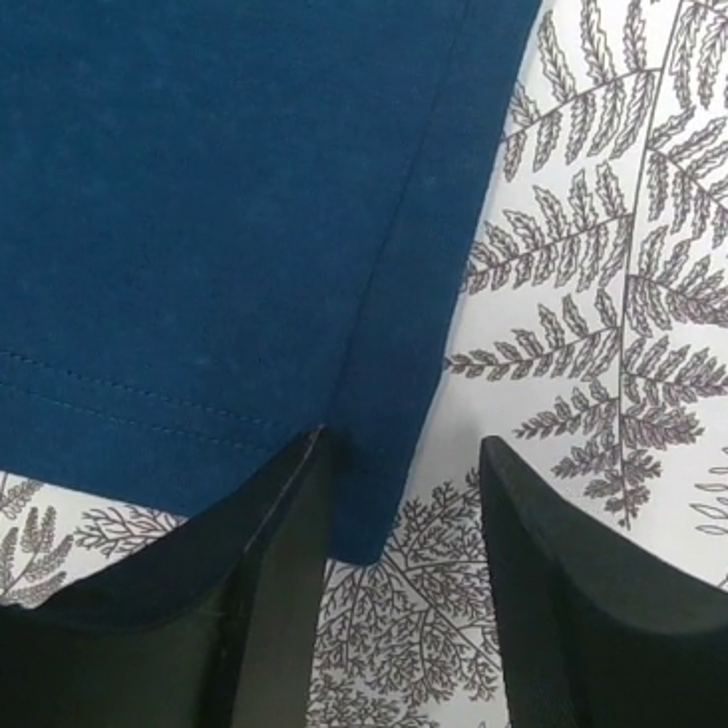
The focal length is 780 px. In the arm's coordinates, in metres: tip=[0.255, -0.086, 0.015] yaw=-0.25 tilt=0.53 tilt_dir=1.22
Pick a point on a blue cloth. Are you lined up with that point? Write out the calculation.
Blue cloth: pixel (142, 138)
Spot straight below the gripper: (400, 442)
Gap right in the image: about -0.043 m
Gap up in the image: about 0.058 m
Image right, in the arm's axes = (cos(yaw), sin(yaw)) = (cos(-0.25), sin(-0.25)) = (0.969, -0.247)
Image up, in the arm's axes = (-sin(yaw), cos(yaw)) = (0.247, 0.969)
Move = gap right * image right + gap up * image up = -0.043 * (0.969, -0.247) + 0.058 * (0.247, 0.969) = (-0.027, 0.067) m
New position = tip + move = (0.255, -0.086) + (-0.027, 0.067) = (0.228, -0.019) m
Distance to move = sqrt((-0.027)^2 + 0.067^2) = 0.072 m
Lined up (within 0.02 m)? 0.072 >= 0.02, so no
